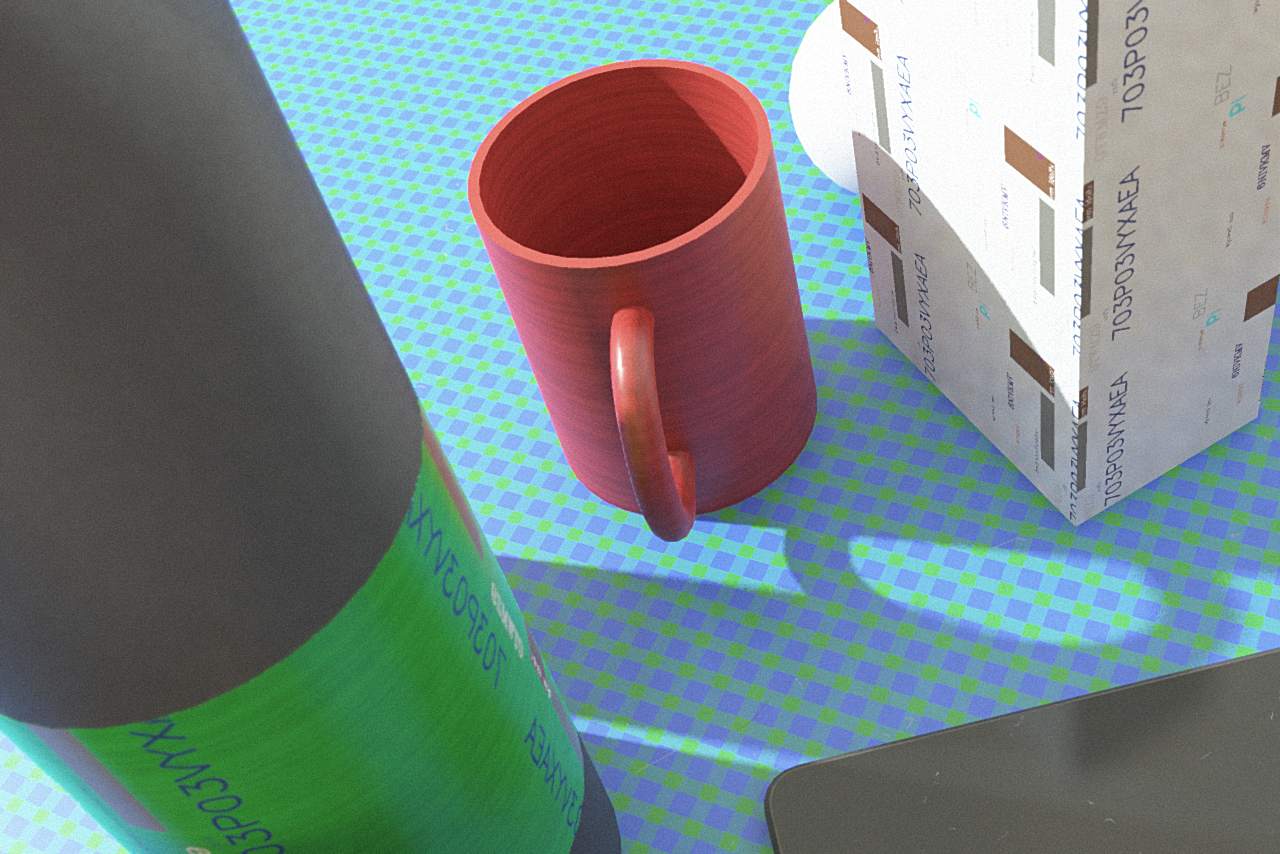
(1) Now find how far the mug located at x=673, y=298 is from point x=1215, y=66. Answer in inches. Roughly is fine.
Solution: 5 inches
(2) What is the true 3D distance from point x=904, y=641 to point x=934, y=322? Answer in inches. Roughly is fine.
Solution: 3 inches
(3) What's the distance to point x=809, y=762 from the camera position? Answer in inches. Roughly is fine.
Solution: 14 inches
